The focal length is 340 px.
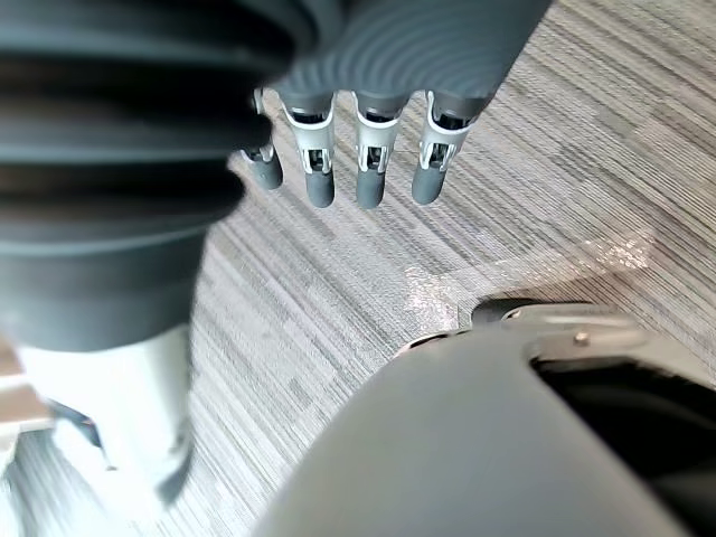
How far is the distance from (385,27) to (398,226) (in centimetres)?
53.8

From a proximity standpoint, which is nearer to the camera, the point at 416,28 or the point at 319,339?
the point at 416,28

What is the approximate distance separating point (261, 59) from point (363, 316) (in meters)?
0.581

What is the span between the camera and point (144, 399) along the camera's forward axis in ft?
0.409

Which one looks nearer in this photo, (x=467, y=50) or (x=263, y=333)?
(x=467, y=50)

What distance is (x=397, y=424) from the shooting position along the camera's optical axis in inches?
6.30

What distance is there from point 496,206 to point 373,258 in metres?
0.218

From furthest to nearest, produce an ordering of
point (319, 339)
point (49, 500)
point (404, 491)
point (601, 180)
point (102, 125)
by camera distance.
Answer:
point (49, 500)
point (319, 339)
point (601, 180)
point (404, 491)
point (102, 125)

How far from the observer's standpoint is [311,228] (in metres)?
0.667

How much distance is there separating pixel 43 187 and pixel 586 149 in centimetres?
59.5

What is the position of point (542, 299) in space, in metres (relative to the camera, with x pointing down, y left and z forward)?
(0.026, -0.289, 0.506)

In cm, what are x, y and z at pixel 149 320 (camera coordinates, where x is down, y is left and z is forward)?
(1.2, 6.2, 10.6)

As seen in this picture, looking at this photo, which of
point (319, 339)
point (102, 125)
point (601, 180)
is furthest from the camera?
point (319, 339)

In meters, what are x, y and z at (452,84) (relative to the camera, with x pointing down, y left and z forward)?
(-0.047, -0.025, 0.080)

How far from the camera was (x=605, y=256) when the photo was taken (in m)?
0.474

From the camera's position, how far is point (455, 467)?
131 mm

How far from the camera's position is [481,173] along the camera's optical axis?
534 mm

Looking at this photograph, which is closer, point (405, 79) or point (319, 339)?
point (405, 79)

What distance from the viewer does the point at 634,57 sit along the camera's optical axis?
447 millimetres

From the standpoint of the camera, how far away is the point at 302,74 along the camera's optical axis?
2.85 inches

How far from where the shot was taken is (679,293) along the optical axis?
442mm

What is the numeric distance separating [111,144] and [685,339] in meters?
0.627

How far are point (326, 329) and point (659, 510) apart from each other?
0.572 metres
